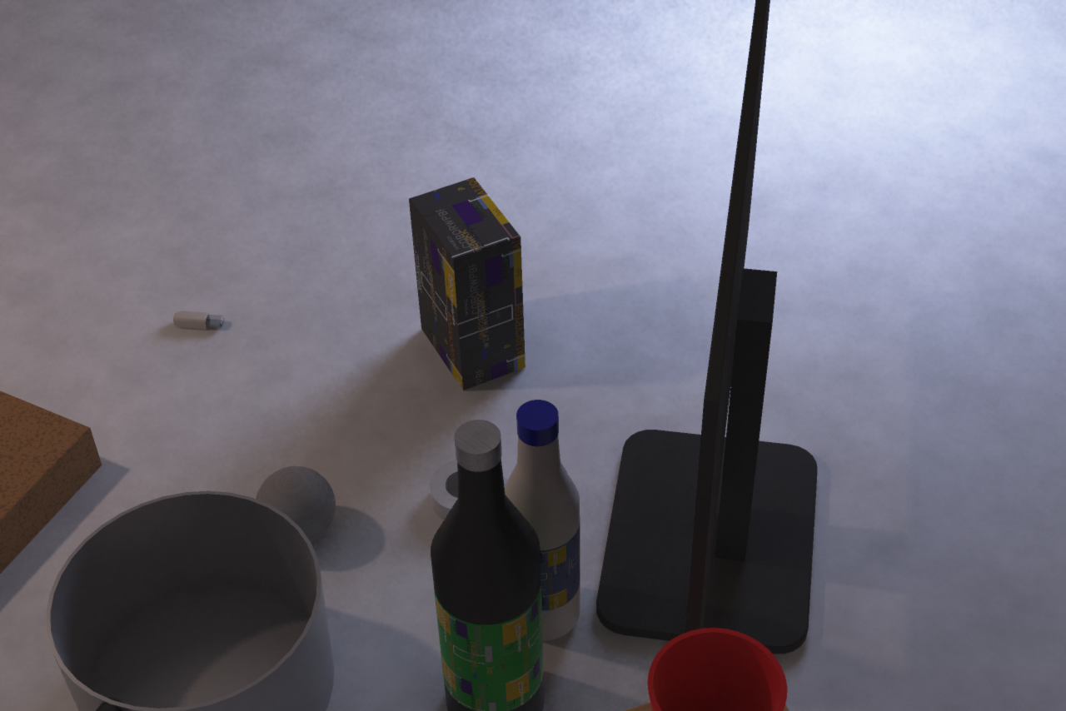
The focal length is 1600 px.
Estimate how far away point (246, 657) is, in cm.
126.6
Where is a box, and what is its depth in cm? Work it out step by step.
Location: (469, 282)
Edges: (461, 182), (480, 383)
Apparent span = sqrt((480 - 461)^2 + (383 - 182)^2) = 202 px
Physical span ≈ 18.7 cm
Distance = focal length * physical span / apparent span = 1600 * 18.7 / 202 = 148.1 cm
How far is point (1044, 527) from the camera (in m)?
1.347
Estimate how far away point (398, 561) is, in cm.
133.6
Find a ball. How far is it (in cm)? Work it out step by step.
Location: (301, 499)
Edges: (271, 473), (332, 521)
Apparent span = sqrt((332 - 271)^2 + (521 - 473)^2) = 78 px
Physical span ≈ 6.3 cm
Distance = focal length * physical span / apparent span = 1600 * 6.3 / 78 = 129.2 cm
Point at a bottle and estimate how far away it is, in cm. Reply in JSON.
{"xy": [549, 513], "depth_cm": 117.4}
